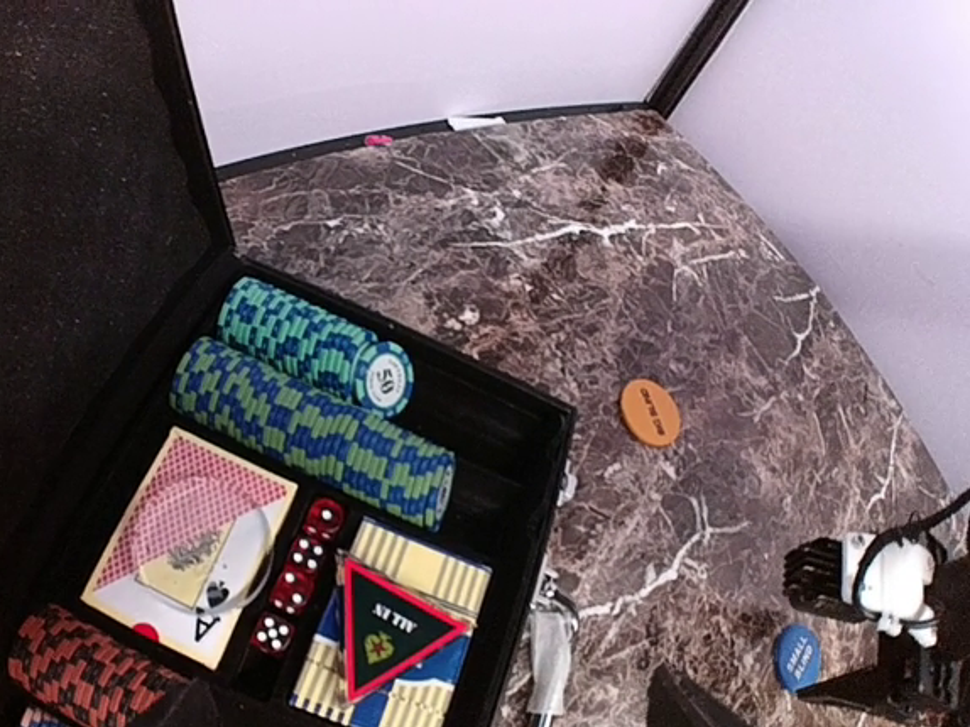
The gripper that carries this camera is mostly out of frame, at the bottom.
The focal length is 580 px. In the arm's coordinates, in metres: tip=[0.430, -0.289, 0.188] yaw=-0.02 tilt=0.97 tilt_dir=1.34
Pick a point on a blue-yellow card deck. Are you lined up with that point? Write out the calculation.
Blue-yellow card deck: at (404, 714)
Going straight down, the gripper lands at: (325, 712)
Offset right in the image ≈ 0.033 m
Offset up in the image ≈ 0.001 m
Image right, in the arm's axes = (cos(yaw), sin(yaw)) = (cos(-0.02), sin(-0.02)) = (1.000, -0.020)
Image up, in the arm's axes = (-sin(yaw), cos(yaw)) = (0.020, 1.000)
Move = offset right · image right + offset up · image up = 0.033 · (1.000, -0.020) + 0.001 · (0.020, 1.000) = (0.033, 0.000) m
Target = tip + move = (0.430, -0.289) + (0.033, 0.000) = (0.463, -0.289) m
Length of the move = √(0.033² + 0.000²) = 0.033 m
Lined up (within 0.02 m)? 0.033 ≥ 0.02, so no
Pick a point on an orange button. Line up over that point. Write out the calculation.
Orange button: at (648, 409)
Going straight down, the gripper lands at: (325, 712)
Offset right in the image ≈ 0.206 m
Offset up in the image ≈ 0.183 m
Image right, in the arm's axes = (cos(yaw), sin(yaw)) = (cos(-0.02), sin(-0.02)) = (1.000, -0.020)
Image up, in the arm's axes = (-sin(yaw), cos(yaw)) = (0.020, 1.000)
Move = offset right · image right + offset up · image up = 0.206 · (1.000, -0.020) + 0.183 · (0.020, 1.000) = (0.210, 0.179) m
Target = tip + move = (0.430, -0.289) + (0.210, 0.179) = (0.640, -0.110) m
Length of the move = √(0.210² + 0.179²) = 0.276 m
Lined up before moving (within 0.02 m)? 0.276 ≥ 0.02, so no
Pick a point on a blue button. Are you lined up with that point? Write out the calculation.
Blue button: at (798, 658)
Going straight down, the gripper lands at: (325, 712)
Offset right in the image ≈ 0.314 m
Offset up in the image ≈ 0.006 m
Image right, in the arm's axes = (cos(yaw), sin(yaw)) = (cos(-0.02), sin(-0.02)) = (1.000, -0.020)
Image up, in the arm's axes = (-sin(yaw), cos(yaw)) = (0.020, 1.000)
Move = offset right · image right + offset up · image up = 0.314 · (1.000, -0.020) + 0.006 · (0.020, 1.000) = (0.314, 0.000) m
Target = tip + move = (0.430, -0.289) + (0.314, 0.000) = (0.744, -0.289) m
Length of the move = √(0.314² + 0.000²) = 0.314 m
Lined up (within 0.02 m)? 0.314 ≥ 0.02, so no
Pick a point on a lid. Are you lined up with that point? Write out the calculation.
Lid: at (58, 202)
Going straight down, the gripper lands at: (325, 712)
Offset right in the image ≈ -0.129 m
Offset up in the image ≈ 0.160 m
Image right, in the arm's axes = (cos(yaw), sin(yaw)) = (cos(-0.02), sin(-0.02)) = (1.000, -0.020)
Image up, in the arm's axes = (-sin(yaw), cos(yaw)) = (0.020, 1.000)
Move = offset right · image right + offset up · image up = -0.129 · (1.000, -0.020) + 0.160 · (0.020, 1.000) = (-0.126, 0.163) m
Target = tip + move = (0.430, -0.289) + (-0.126, 0.163) = (0.304, -0.126) m
Length of the move = √((-0.126)² + 0.163²) = 0.206 m
Lined up (within 0.02 m)? 0.206 ≥ 0.02, so no
